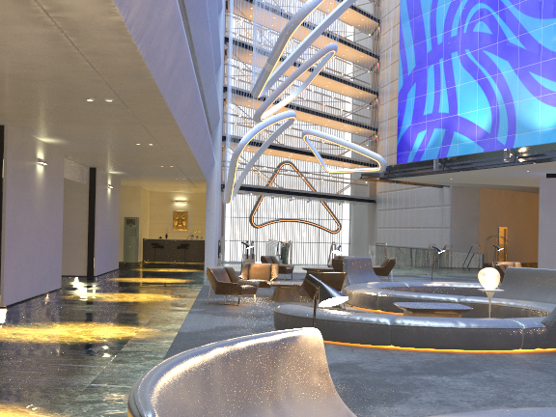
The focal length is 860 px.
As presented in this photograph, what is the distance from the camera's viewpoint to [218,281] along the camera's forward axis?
58.0ft

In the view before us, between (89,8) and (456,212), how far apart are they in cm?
4143

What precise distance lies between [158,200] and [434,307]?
1229 inches

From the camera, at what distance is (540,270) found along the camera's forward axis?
15.4m

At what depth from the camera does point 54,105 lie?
13.4 meters

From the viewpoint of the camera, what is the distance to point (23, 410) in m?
7.12

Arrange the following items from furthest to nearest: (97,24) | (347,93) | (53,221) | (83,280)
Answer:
1. (347,93)
2. (83,280)
3. (53,221)
4. (97,24)

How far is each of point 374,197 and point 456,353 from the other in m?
50.3

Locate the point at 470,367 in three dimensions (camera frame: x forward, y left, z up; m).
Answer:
(10.07, -2.26, -1.87)

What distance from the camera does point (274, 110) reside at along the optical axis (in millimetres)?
31732

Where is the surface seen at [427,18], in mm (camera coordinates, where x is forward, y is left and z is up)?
(40180, -6938, 8826)

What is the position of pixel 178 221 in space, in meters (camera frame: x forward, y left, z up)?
(43.54, 5.10, -0.67)

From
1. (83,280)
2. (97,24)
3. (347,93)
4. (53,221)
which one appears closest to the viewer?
(97,24)

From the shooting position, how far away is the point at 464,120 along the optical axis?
36862 mm

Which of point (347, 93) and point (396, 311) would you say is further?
point (347, 93)

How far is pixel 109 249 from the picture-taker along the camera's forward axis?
29642 millimetres

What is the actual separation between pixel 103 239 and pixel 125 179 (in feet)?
17.4

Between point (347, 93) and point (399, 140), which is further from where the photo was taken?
point (347, 93)

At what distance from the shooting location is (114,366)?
9.54m

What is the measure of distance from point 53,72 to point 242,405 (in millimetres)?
7361

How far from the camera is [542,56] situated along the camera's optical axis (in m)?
32.1

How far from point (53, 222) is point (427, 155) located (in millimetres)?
23147

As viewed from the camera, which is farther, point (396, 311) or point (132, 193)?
point (132, 193)
